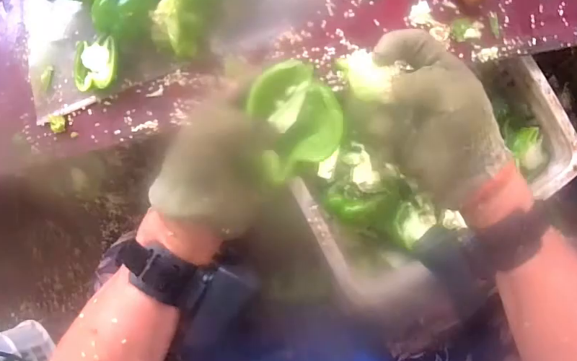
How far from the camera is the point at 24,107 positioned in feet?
1.731

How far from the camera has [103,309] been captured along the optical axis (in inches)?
11.48

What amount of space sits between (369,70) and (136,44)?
0.333 meters

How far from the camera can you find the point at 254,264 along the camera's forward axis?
44.6cm

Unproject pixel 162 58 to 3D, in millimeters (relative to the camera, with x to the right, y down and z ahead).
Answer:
(-154, -150, 517)

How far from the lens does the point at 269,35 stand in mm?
499

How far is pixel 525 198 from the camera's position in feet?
0.926

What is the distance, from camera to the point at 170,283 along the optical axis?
0.977 ft

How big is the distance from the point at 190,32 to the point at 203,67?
0.151 feet

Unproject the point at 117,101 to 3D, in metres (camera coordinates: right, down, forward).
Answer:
(-0.214, -0.098, 0.522)

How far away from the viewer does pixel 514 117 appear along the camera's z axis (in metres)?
0.564

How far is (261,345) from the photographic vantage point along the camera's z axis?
432 mm

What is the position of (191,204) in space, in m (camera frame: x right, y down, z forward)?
(-0.065, 0.017, 0.296)

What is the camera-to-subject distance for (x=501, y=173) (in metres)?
0.278

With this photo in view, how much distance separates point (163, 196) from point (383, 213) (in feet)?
0.939
